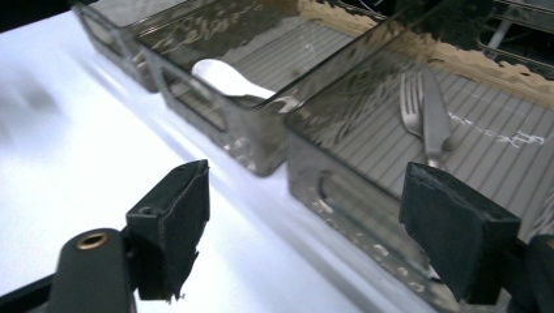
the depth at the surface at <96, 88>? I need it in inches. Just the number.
13.0
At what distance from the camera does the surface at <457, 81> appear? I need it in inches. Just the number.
11.9
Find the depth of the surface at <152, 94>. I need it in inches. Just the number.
12.4
